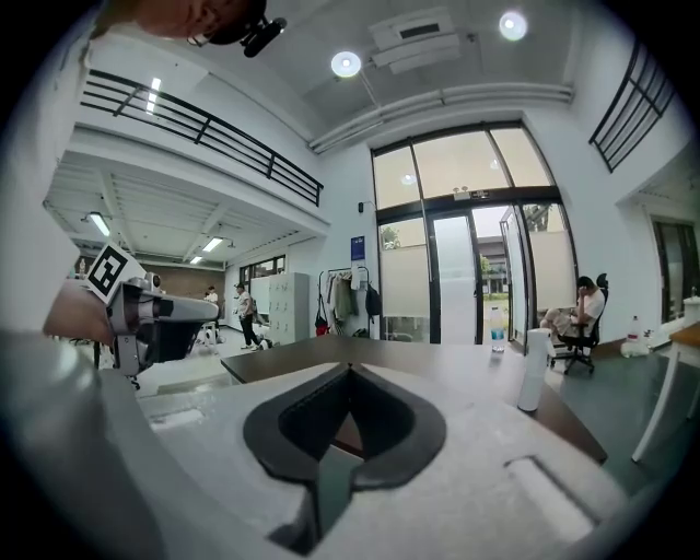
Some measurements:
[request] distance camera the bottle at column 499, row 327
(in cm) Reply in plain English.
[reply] The camera is separated from the bottle at column 499, row 327 by 62.4 cm.
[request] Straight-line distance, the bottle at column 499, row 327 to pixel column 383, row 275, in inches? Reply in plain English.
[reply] Taking depth into account, the bottle at column 499, row 327 and pixel column 383, row 275 are 96.4 in apart.
